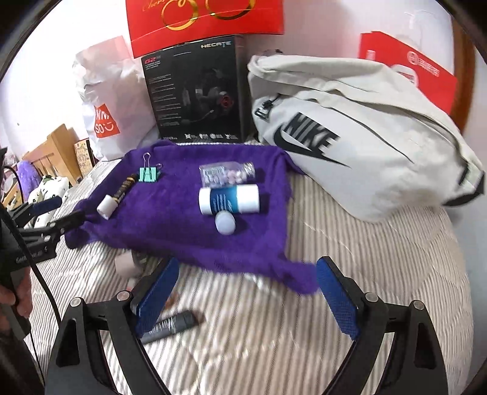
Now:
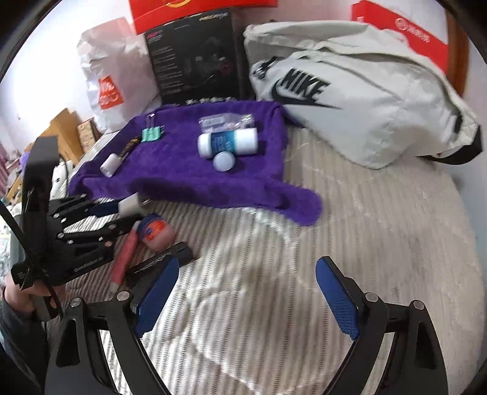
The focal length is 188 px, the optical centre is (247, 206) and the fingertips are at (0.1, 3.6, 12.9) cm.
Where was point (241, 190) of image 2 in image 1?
[244, 265]
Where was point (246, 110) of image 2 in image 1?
[247, 156]
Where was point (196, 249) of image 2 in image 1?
[200, 315]
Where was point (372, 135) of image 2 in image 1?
[378, 196]
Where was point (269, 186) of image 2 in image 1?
[273, 267]
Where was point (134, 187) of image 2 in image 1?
[131, 240]
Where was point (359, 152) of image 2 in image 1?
[362, 210]
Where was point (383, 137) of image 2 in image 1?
[389, 198]
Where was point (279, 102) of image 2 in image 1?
[282, 149]
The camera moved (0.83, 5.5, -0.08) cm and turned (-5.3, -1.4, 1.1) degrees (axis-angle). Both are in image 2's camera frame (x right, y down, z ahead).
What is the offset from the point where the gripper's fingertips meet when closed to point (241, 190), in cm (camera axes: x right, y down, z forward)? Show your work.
Same point in image 1: (244, 265)
Lens distortion: small
Corrected for the turn = (244, 265) rotated by (5.3, 1.4, -1.1) degrees = (250, 246)
Parallax in y = 246 − 190 = 56 px
Pixels from centre = 246 − 206 = 40 px
Depth = (focal length × move down − pixels from centre × move ahead) / parallax = (188 × 5.5 − 40 × (-0.08)) / 56 = (1034 − (-3.2)) / 56 = 1037.2 / 56 = 18.5 cm
Right of the camera = (x − centre x) × depth / focal length = (241 − 247) × 18.5 / 188 = -0.6 cm
Down from the camera = (y − centre y) × depth / focal length = (190 − 206) × 18.5 / 188 = -1.6 cm
From the fingertips = (right, down, depth) − fingertips = (-0.6, -1.6, 18.5) − (0.1, 3.6, 12.9) = (-0.7, -5.2, 5.6) cm
Between the fingers? no
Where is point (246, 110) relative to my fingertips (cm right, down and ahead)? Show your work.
Same point in image 1: (247, 156)
Lens distortion: too large to triangulate
Estimated depth ≈ 29.8 cm
Right of the camera ≈ -0.3 cm
Down from the camera ≈ -17.0 cm
From the fingertips = (right, down, depth) − fingertips = (-0.3, -17.0, 29.8) − (0.1, 3.6, 12.9) = (-0.4, -20.6, 16.9) cm
Between the fingers? no
